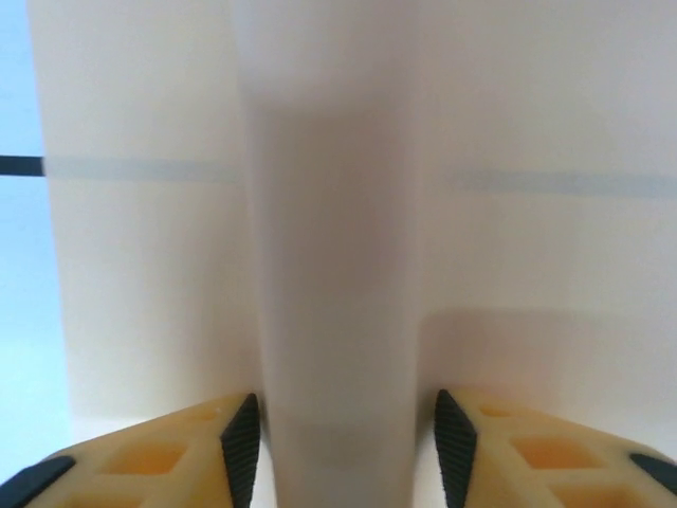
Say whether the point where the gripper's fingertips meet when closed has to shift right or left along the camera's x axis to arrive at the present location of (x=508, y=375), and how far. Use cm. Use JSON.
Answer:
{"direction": "right", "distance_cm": 3.6}

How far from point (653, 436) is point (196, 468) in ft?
0.326

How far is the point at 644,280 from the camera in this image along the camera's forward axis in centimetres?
8.4

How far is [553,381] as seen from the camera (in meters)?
0.092

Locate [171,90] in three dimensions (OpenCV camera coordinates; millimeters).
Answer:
(-31, -32, 79)

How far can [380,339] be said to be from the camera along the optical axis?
7.8 centimetres

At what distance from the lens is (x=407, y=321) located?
82 millimetres

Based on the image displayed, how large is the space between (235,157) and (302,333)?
0.036 metres

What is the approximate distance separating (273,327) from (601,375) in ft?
0.236

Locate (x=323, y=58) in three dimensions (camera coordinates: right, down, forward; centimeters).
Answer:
(-0.2, -3.1, 6.5)

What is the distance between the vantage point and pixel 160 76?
0.078 meters

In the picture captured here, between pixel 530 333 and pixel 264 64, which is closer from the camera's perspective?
pixel 264 64

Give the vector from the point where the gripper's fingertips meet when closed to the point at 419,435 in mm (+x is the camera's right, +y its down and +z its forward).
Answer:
(16, 6, 1)

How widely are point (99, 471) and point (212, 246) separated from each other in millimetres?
44

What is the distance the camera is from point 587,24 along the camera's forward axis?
72mm

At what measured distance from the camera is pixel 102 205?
0.086 metres

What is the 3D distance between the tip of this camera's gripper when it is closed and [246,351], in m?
0.026

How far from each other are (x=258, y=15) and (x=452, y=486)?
8.9 cm

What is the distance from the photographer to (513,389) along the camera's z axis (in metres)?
0.093

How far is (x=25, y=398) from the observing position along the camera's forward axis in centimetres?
10.1

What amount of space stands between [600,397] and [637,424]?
0.038ft

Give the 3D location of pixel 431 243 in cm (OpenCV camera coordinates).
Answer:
(1.9, -0.3, 8.4)
